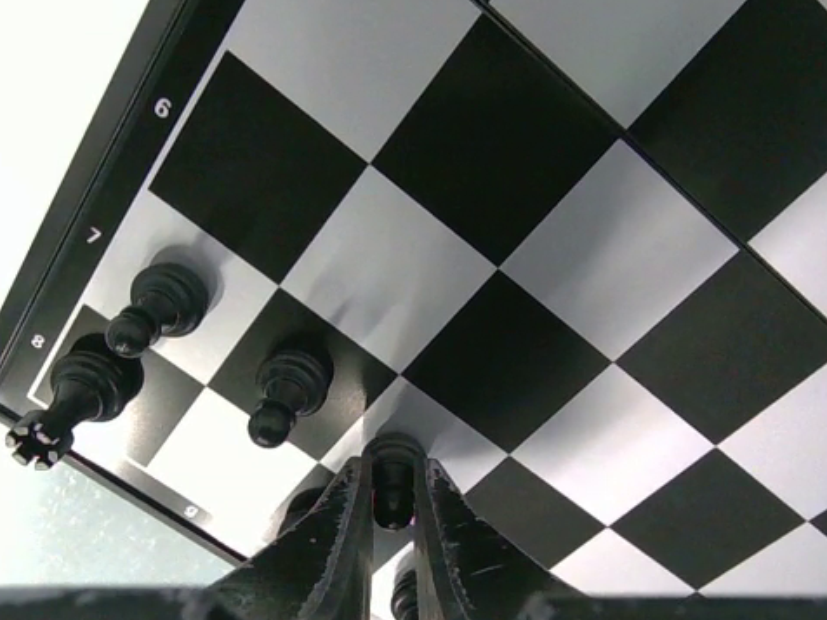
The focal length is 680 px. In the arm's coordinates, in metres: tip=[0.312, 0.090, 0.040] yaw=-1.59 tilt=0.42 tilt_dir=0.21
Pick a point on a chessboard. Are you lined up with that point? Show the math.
Chessboard: pixel (605, 231)
Spot straight below the gripper: (393, 469)
Gap right in the picture ≈ 0.040 m
Gap up in the picture ≈ 0.052 m
Picture right, in the arm's axes = (cos(yaw), sin(yaw)) = (cos(-1.59), sin(-1.59)) = (-0.019, -1.000)
Picture up, in the arm's axes = (-sin(yaw), cos(yaw)) = (1.000, -0.019)
Move = gap right × picture right + gap up × picture up = 0.040 × (-0.019, -1.000) + 0.052 × (1.000, -0.019) = (0.051, -0.041) m
Goal = tip + move = (0.312, 0.090) + (0.051, -0.041) = (0.363, 0.049) m
Distance to move = √(0.051² + (-0.041)²) = 0.065 m
Lined up (within 0.02 m)? 0.065 ≥ 0.02, so no
